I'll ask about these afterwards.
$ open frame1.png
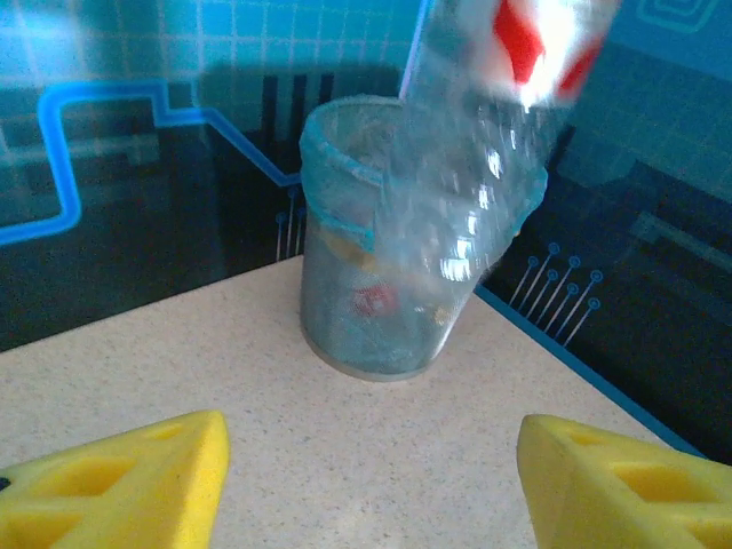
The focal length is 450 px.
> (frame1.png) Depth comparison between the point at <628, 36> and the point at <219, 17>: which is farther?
Farther: the point at <628, 36>
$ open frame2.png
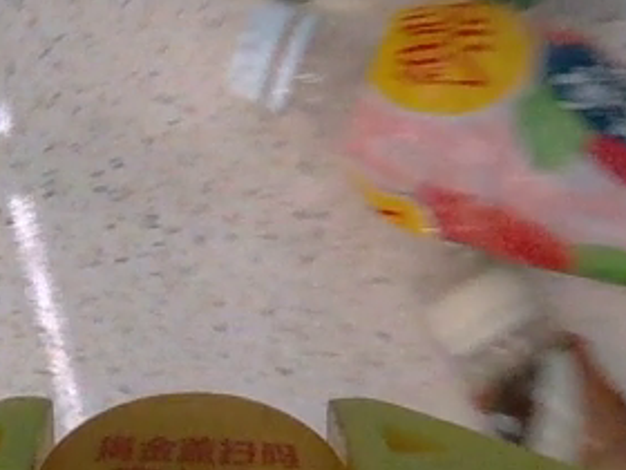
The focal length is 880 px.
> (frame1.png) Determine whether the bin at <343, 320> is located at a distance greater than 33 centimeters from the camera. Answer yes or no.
Yes
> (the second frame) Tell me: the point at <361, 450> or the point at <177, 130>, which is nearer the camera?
The point at <361, 450> is closer.
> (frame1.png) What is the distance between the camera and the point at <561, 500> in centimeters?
Roughly 7.4 centimeters from the viewpoint.
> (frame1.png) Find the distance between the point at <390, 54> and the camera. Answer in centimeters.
I'd estimate 63.1 centimeters.
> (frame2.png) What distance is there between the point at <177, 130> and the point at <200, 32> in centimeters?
About 3.6 centimeters.
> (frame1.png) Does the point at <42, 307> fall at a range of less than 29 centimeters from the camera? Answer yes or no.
No
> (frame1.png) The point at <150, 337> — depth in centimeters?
Maybe 56.3 centimeters.
